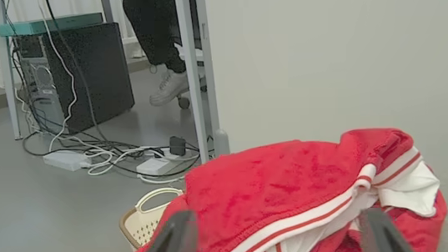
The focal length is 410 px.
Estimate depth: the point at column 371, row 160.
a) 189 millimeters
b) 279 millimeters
b) 279 millimeters

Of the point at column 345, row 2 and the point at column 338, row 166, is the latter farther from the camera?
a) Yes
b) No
b) No

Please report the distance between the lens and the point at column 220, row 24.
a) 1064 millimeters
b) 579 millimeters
a) 1064 millimeters

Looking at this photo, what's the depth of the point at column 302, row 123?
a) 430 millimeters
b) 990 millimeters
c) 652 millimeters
b) 990 millimeters

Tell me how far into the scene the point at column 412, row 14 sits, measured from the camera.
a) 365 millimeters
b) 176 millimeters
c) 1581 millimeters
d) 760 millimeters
d) 760 millimeters

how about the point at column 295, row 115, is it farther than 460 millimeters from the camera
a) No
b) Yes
b) Yes

